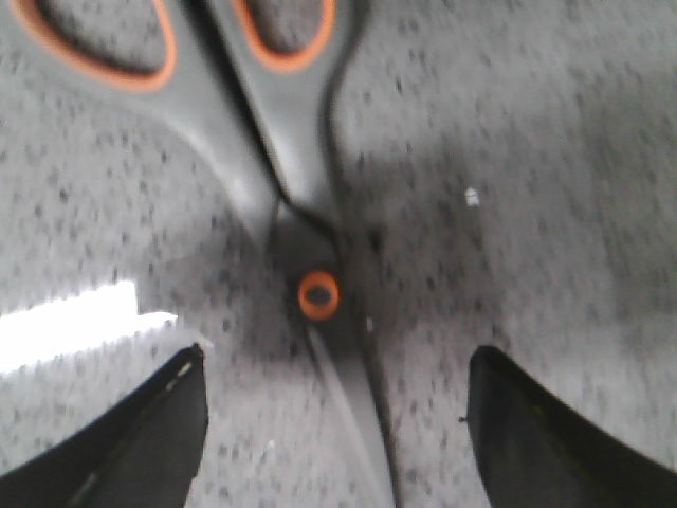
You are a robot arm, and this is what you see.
What is the distance between the camera and the point at (8,65)? Answer in a sentence.
Answer:
The range from the camera to the point at (8,65) is 0.129 m.
What's the distance to the point at (217,384) from the camera position? Answer in a sentence.
Answer:
In this image, the depth of the point at (217,384) is roughly 0.147 m.
Looking at this photo, is the point at (119,404) or the point at (54,174) farther from where the picture was taken? Answer in a sentence.
Answer:
Of the pair the point at (119,404) and the point at (54,174), the one farther out is the point at (54,174).
Say the depth of the point at (578,379). Answer in a sentence.
Answer:
The distance between the camera and the point at (578,379) comes out to 0.155 m.
Judge whether the point at (379,293) lies more than 0.2 m away from the camera. (yes/no)
Answer:
no
Does the point at (214,175) fall at a range of less than 0.1 m from the camera? (yes/no)
Answer:
no
Work out how far the point at (8,65) is from the point at (54,174). Answer in a sentence.
Answer:
From the point at (8,65) to the point at (54,174) it is 0.028 m.
